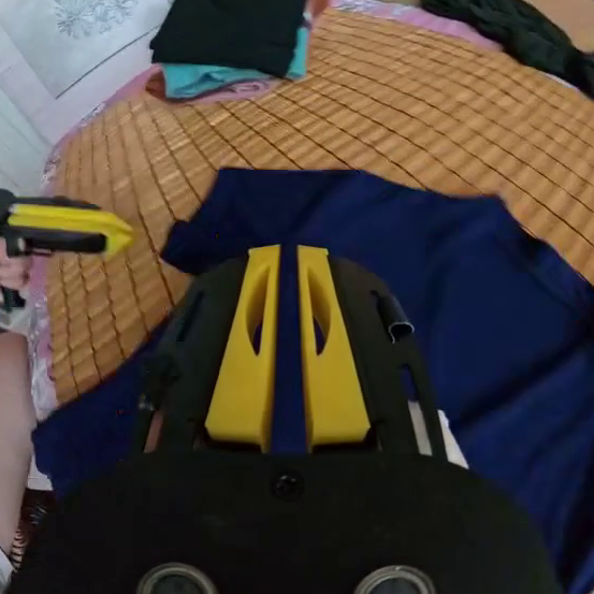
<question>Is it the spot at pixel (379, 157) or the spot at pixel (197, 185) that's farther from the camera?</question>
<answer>the spot at pixel (197, 185)</answer>
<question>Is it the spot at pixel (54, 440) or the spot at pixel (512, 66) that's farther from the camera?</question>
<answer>the spot at pixel (512, 66)</answer>
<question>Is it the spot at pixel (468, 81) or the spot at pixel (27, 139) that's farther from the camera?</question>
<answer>the spot at pixel (27, 139)</answer>
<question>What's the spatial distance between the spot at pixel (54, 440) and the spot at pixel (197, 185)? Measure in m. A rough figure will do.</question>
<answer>0.34 m</answer>
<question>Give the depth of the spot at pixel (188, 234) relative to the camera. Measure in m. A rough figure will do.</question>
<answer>0.30 m</answer>
